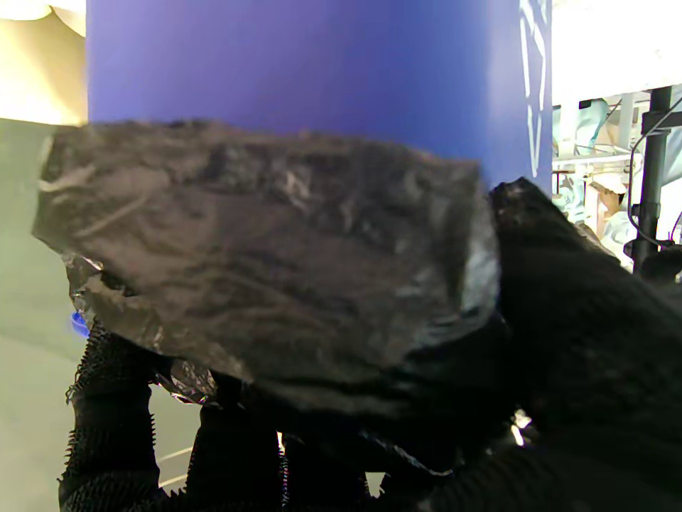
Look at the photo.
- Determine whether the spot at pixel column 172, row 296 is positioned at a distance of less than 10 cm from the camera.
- yes
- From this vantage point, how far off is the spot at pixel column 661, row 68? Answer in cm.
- 61 cm
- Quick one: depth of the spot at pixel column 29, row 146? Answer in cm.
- 43 cm
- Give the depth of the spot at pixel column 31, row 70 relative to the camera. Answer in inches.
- 17 in
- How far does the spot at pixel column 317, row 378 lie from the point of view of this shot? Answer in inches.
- 3 in
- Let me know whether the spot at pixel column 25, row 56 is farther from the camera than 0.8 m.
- no
